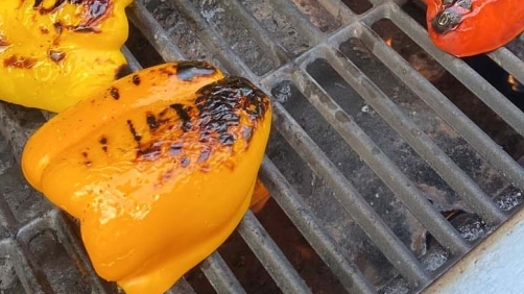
Is the width of the grilled pepper half at (153, 170) above 20 cm? (Y/N) N
depth of the grilled pepper half at (153, 170)
I need it in cm. Roughly is fine. Just the number. 49
